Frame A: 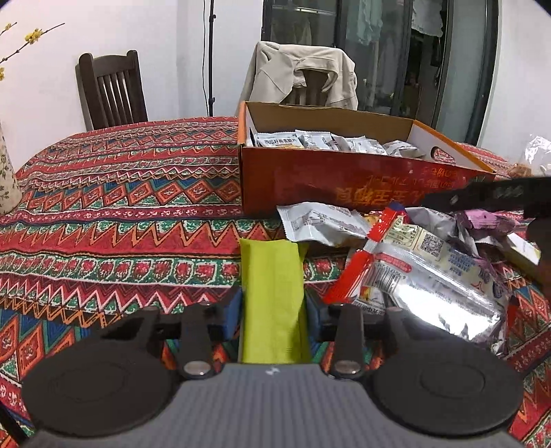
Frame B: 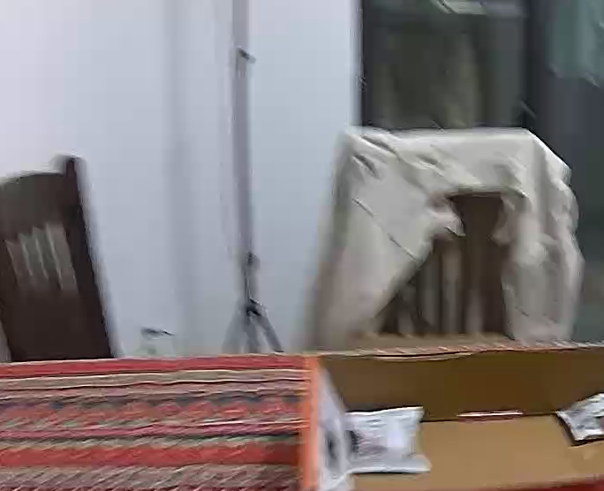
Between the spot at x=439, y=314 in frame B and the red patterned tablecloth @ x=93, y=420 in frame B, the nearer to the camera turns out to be the red patterned tablecloth @ x=93, y=420 in frame B.
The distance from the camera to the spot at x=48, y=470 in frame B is 52.0 cm.
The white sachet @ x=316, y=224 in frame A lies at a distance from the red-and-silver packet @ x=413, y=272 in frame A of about 8.7 cm.
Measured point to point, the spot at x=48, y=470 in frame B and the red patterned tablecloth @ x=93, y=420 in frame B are 9.8 cm apart.
